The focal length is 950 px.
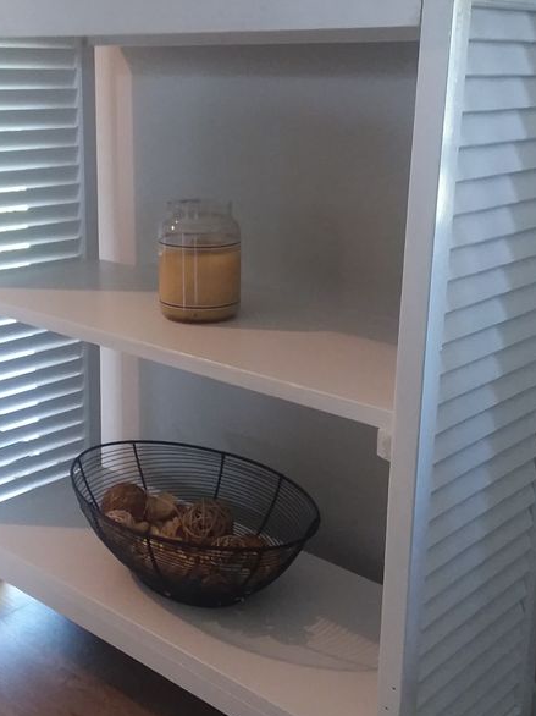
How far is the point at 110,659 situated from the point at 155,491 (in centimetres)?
25

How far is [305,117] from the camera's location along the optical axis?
48.6 inches

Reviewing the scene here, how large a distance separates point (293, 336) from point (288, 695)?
1.28 feet

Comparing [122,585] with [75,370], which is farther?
[75,370]

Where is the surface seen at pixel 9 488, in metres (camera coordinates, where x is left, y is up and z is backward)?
(0.41, -0.21, -1.51)

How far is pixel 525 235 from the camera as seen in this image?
0.92 metres

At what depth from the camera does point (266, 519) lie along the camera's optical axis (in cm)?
133

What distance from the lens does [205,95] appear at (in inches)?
52.8

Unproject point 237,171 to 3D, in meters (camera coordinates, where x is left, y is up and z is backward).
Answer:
(0.04, 0.26, -1.33)

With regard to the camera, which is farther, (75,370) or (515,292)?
(75,370)

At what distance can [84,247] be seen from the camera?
1.52m

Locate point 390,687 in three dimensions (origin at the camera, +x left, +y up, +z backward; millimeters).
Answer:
(-113, -306, -904)

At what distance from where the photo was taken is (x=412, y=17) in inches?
29.3

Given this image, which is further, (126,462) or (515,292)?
(126,462)

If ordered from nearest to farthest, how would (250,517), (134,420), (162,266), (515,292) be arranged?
(515,292)
(162,266)
(250,517)
(134,420)

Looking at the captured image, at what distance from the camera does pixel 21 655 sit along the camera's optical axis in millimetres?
1345

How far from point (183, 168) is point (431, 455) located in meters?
0.72

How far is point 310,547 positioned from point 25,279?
0.57 meters

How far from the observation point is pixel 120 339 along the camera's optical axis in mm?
1077

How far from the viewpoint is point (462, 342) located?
859mm

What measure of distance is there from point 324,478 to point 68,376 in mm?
478

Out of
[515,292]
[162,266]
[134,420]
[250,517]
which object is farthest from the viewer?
[134,420]

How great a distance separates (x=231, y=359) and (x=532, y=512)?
38 cm
